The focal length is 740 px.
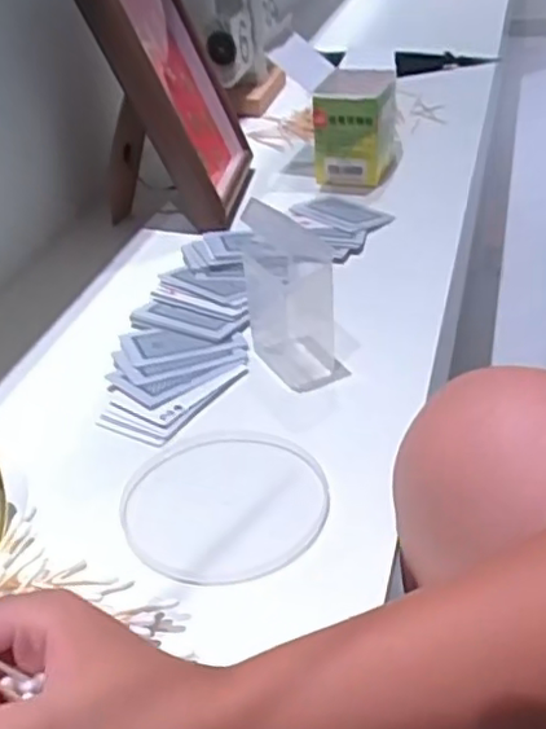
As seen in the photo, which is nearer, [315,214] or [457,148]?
[315,214]

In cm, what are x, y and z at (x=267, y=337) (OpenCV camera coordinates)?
(-0.4, -1.7, 55.0)

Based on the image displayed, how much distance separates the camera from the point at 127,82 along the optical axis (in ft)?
2.155

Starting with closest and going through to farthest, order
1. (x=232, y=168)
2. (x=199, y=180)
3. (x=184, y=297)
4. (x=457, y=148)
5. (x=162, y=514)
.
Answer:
(x=162, y=514), (x=184, y=297), (x=199, y=180), (x=232, y=168), (x=457, y=148)

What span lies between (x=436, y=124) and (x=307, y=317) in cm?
48.7

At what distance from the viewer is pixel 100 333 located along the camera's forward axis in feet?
2.010

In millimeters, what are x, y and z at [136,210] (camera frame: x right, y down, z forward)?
(-136, -149, 782)

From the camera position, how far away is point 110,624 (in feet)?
0.858

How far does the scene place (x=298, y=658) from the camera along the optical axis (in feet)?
0.819

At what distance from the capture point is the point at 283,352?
1.772 feet

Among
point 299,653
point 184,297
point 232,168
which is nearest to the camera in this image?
point 299,653

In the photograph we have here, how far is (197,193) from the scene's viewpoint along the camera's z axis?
0.705 m

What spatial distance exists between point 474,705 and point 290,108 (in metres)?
0.845

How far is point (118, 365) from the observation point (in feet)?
1.763

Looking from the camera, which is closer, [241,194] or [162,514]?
[162,514]

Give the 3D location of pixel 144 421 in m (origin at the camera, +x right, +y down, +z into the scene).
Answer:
(-0.083, 0.038, 0.484)

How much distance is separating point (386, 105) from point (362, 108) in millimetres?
44

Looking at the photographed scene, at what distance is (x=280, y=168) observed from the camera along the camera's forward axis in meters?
0.859

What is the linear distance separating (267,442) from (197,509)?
0.069 m

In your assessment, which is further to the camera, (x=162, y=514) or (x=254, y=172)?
(x=254, y=172)

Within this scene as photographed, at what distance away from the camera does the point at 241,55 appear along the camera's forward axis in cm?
95.2

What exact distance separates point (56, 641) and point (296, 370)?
1.010 feet

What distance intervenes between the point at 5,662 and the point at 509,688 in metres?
0.176
